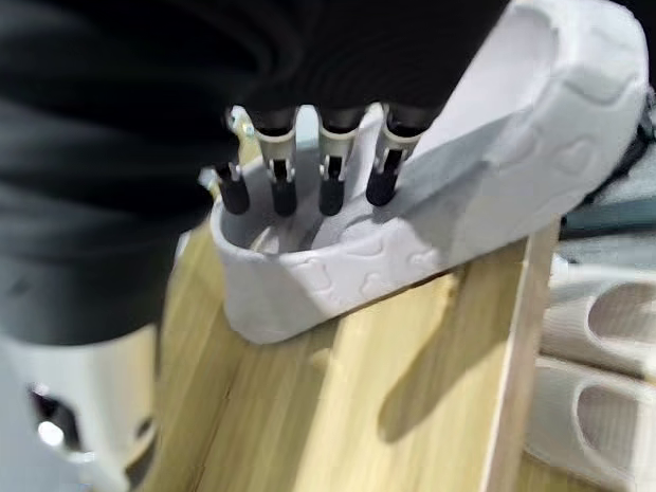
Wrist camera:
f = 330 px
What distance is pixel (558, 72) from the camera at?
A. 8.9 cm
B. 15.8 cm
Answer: A.
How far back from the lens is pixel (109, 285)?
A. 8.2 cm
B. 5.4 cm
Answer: B.
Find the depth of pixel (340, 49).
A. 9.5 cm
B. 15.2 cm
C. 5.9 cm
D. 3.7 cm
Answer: C.
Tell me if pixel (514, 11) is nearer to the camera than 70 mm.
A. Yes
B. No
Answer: B.
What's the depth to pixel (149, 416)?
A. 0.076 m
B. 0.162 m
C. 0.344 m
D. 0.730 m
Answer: A.
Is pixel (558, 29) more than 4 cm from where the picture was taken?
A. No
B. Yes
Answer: B.
